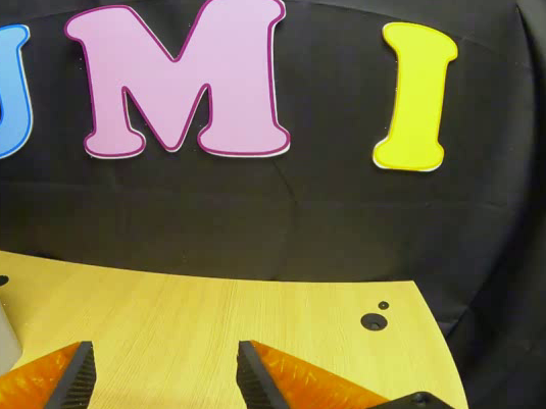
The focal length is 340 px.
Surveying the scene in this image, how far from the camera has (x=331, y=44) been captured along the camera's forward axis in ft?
1.473

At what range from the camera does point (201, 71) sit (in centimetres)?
45.7

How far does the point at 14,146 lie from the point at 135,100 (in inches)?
11.56

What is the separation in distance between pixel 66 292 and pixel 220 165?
404mm

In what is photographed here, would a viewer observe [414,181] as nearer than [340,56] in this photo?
No

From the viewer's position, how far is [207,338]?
0.475 meters

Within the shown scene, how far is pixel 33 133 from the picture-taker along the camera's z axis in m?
0.479

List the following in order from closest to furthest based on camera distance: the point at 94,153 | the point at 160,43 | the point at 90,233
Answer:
the point at 160,43, the point at 94,153, the point at 90,233

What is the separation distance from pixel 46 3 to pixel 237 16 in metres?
0.346

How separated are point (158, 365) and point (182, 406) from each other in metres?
0.087

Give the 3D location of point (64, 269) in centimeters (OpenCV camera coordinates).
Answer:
(-43.4, 16.4, 57.5)

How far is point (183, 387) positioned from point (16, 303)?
370 millimetres

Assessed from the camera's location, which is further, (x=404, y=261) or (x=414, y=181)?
(x=404, y=261)

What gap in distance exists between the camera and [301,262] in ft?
2.129

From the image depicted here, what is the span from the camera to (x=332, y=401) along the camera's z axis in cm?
9.5

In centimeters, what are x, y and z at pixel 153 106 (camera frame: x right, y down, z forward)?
(-18.3, -18.3, 47.9)

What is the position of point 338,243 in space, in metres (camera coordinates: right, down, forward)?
(0.132, 0.082, 0.627)

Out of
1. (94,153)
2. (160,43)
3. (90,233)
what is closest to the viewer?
(160,43)

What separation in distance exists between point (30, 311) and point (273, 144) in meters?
0.544

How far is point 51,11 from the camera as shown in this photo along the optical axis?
1.236 feet

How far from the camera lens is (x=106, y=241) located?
0.607 m

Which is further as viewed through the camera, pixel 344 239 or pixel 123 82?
pixel 344 239

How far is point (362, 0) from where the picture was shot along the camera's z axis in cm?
41.5
